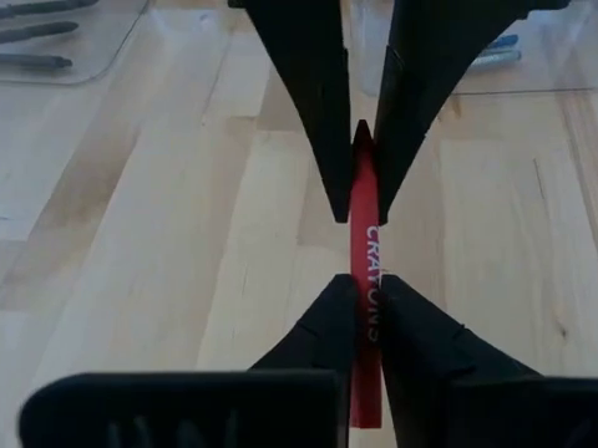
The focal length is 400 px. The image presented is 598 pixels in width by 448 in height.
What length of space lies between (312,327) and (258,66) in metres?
0.333

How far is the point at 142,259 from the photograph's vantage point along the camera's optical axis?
0.275m

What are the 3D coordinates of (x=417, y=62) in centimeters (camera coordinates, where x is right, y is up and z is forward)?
(2.7, 3.7, 9.1)

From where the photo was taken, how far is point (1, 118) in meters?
0.366

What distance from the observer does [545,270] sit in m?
0.233

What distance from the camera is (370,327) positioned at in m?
0.096

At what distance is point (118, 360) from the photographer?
0.790 ft

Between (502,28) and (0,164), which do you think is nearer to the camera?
(502,28)

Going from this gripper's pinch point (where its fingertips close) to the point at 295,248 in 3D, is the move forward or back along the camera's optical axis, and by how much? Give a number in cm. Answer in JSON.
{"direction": "forward", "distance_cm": 15.6}

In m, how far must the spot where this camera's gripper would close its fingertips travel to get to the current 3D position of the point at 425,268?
0.149

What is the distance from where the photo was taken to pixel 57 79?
1.254 feet

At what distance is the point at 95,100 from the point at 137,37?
87 mm

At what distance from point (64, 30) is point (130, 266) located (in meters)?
0.282

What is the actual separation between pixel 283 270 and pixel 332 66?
0.177 meters

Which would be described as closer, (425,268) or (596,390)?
(596,390)

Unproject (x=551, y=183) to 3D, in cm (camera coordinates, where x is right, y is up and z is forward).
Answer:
(17.4, 2.8, 26.4)

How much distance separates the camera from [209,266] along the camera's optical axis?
0.870 feet

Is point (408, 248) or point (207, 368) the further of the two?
point (408, 248)

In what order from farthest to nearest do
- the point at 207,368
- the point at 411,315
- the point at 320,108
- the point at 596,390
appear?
1. the point at 207,368
2. the point at 320,108
3. the point at 411,315
4. the point at 596,390

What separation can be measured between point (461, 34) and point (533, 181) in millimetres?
224

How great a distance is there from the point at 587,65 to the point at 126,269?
0.388 m

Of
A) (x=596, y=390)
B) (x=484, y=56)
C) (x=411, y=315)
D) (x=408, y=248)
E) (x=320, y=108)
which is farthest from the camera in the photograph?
(x=484, y=56)

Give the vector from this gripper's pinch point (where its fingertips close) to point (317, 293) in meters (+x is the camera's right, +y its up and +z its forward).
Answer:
(-0.008, -0.022, 0.138)

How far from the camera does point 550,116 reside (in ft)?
0.964

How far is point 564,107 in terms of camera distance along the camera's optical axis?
297 millimetres

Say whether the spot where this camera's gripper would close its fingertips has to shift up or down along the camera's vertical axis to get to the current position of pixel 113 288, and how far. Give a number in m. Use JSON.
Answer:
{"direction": "down", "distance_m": 0.021}

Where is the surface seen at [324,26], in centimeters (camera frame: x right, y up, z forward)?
(0.6, 4.2, 8.6)
